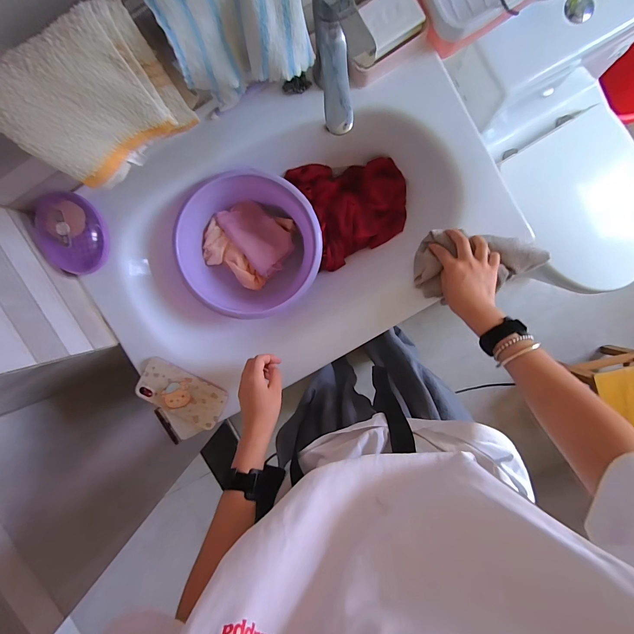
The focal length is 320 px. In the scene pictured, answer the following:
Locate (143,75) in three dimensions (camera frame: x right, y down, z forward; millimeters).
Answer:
(-174, -243, 326)

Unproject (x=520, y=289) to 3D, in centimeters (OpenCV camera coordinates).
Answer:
(81.3, -11.0, 129.5)

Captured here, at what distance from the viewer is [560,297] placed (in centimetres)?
128.2

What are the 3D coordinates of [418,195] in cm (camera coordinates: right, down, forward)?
(19.2, -22.9, 61.3)

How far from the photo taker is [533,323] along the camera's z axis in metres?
1.304

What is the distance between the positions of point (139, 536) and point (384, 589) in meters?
1.486

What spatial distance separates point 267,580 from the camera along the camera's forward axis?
0.219 meters

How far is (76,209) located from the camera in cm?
52.7

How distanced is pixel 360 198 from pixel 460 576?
1.925 ft

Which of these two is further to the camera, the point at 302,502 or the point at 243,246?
the point at 243,246

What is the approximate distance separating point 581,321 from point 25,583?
5.887 ft

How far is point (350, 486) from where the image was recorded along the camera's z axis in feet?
1.022

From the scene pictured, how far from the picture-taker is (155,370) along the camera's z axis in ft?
1.843

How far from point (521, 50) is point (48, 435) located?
1.329 metres

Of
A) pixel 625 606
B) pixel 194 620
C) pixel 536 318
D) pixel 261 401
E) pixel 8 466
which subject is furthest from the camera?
pixel 536 318

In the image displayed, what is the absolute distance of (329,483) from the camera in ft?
1.003

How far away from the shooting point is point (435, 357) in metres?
1.342

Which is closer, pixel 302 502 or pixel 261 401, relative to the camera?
pixel 302 502

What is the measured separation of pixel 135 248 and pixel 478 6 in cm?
64.2

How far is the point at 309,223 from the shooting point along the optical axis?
0.576 m

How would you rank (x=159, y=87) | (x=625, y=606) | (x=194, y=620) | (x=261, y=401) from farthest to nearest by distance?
(x=261, y=401), (x=159, y=87), (x=194, y=620), (x=625, y=606)

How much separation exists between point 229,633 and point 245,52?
497mm

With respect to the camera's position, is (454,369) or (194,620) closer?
(194,620)
